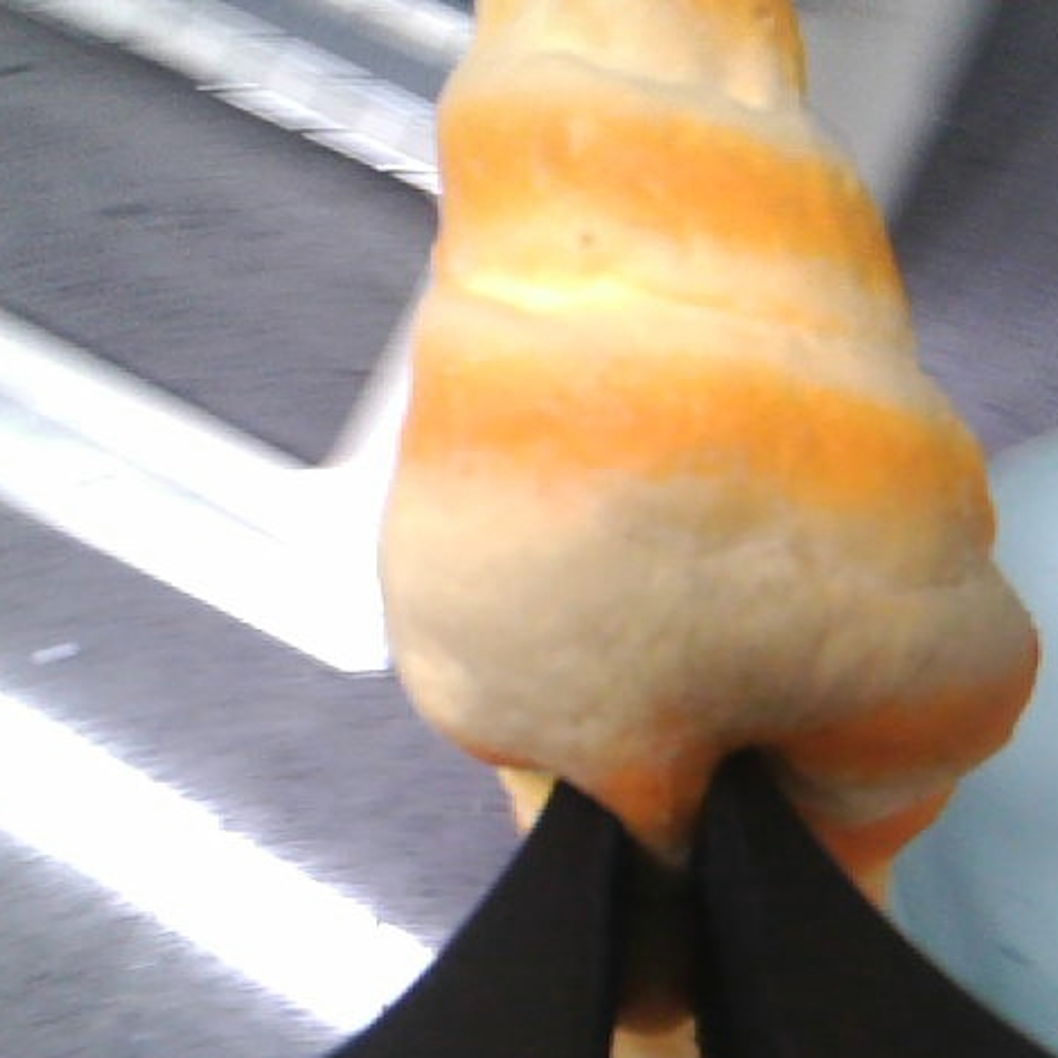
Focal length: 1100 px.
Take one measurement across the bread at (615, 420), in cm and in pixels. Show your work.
Physical size ≈ 6.3 cm
Edges: (414, 394), (985, 469)
Apparent size = √((985 - 414)² + (469 - 394)²) = 576 px
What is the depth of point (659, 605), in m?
0.103
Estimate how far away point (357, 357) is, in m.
0.332
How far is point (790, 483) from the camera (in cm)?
10.6
